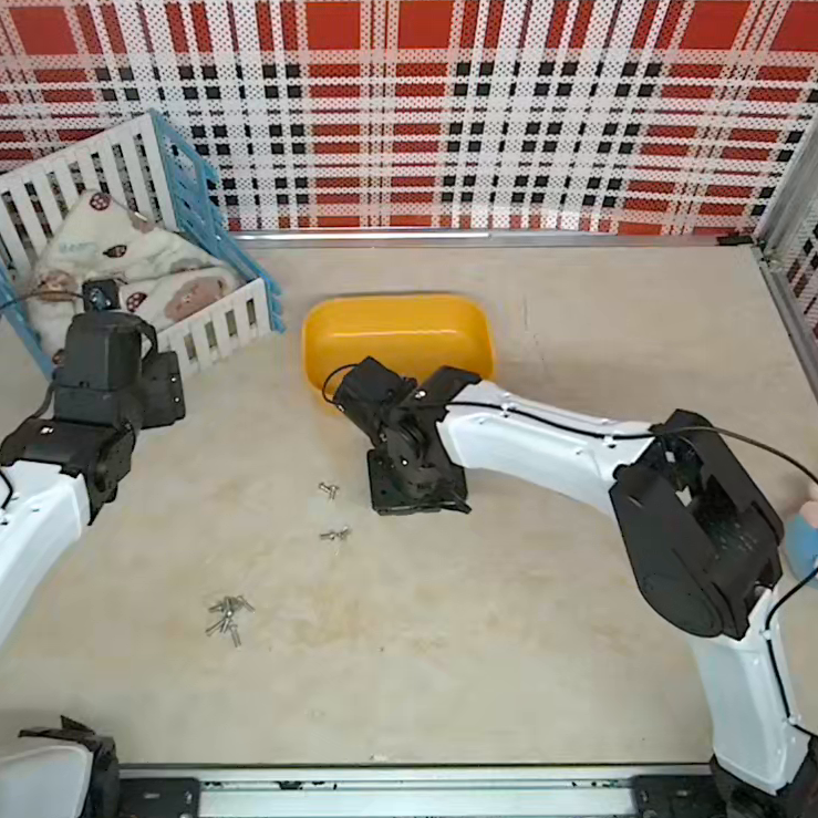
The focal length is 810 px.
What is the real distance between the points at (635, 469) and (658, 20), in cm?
69.5
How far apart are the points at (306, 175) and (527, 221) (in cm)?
35.7
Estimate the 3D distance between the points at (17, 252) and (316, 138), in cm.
44.1
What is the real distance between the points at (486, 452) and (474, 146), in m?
0.639
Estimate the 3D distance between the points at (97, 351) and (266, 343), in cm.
48.2
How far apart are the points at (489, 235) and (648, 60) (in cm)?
35.5
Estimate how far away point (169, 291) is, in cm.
106.0
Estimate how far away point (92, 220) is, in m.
1.102
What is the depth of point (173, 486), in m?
0.980
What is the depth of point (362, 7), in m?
0.998
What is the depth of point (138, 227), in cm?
115.0
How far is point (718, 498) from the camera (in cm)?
56.4
